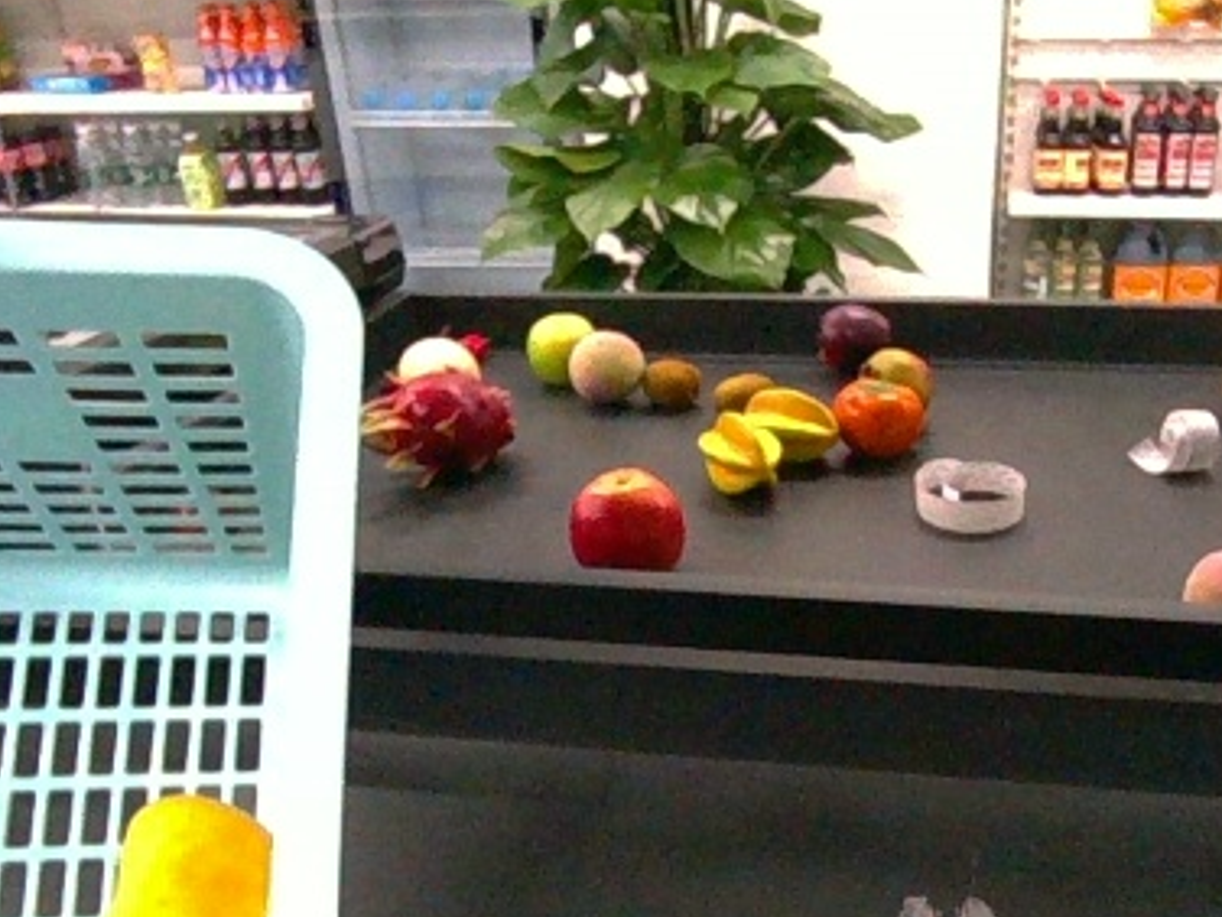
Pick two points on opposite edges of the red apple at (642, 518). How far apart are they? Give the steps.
Physical size ≈ 9.2 cm
Edges: (570, 518), (684, 518)
Apparent size = 684 - 570 = 114 px
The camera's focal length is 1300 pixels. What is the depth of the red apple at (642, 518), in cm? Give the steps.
Depth = focal length × physical size / apparent size = 1300 × 9.2 / 114 = 104.9 cm
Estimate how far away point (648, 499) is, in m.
1.059
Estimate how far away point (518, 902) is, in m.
0.738
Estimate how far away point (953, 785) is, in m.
0.822
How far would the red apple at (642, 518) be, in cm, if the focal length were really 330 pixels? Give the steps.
Depth = focal length × physical size / apparent size = 330 × 9.2 / 114 = 26.6 cm
